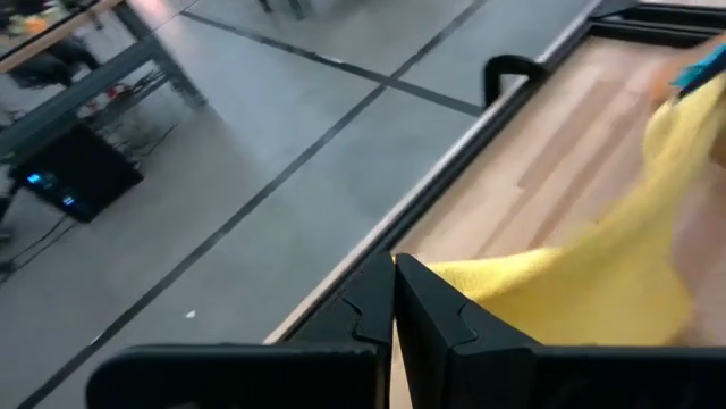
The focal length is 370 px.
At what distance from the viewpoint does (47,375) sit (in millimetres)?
1750

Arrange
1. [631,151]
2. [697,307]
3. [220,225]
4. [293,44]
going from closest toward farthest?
[697,307] → [631,151] → [220,225] → [293,44]

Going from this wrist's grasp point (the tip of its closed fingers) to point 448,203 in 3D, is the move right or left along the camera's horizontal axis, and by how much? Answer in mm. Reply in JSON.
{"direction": "right", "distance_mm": 103}

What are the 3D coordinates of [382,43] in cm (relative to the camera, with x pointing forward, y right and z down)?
(260.2, 12.3, -116.6)

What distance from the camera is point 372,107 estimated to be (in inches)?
86.68

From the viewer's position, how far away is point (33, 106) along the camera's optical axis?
96.18 inches

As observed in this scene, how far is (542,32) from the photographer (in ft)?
6.899

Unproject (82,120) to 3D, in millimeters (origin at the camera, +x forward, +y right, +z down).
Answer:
(2301, -1795, -551)

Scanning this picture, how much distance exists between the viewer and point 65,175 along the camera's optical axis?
2339 millimetres

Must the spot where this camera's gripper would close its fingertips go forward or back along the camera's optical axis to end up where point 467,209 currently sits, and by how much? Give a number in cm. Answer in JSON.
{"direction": "forward", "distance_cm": 37.5}

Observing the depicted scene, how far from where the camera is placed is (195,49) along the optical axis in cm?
369.9

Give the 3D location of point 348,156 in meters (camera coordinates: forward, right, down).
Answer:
(2.009, -0.091, -0.282)

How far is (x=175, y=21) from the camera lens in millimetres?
4408

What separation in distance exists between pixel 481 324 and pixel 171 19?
5.525m

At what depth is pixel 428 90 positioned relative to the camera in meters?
2.125

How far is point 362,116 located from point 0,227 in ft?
9.318

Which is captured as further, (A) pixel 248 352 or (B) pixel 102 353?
(B) pixel 102 353

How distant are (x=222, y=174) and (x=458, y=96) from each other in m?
1.486

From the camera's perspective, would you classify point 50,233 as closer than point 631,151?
No

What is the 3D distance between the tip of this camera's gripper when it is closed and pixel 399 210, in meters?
0.392

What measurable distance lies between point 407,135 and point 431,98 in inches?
12.13

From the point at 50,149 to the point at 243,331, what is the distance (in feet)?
5.911

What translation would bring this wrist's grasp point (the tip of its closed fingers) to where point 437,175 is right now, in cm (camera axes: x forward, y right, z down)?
(40.5, 9.0, -6.5)

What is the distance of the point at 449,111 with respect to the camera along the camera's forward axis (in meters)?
1.948

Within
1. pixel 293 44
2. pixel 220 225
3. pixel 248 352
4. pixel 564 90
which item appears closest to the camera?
pixel 248 352

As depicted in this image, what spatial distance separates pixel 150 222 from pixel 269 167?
82.0cm

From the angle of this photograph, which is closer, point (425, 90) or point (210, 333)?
point (210, 333)
